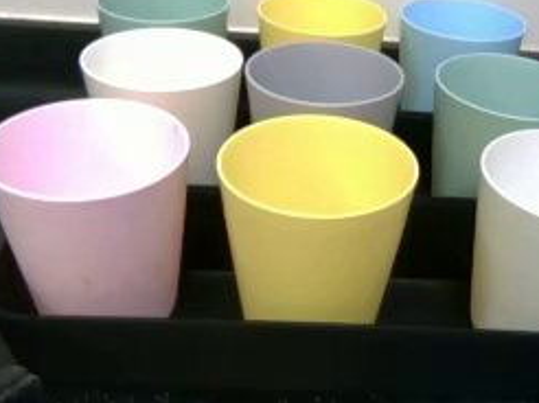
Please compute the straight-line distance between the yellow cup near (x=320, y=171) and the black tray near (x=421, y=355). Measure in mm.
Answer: Approximately 85 mm.
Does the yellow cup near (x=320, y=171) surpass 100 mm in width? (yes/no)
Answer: No.
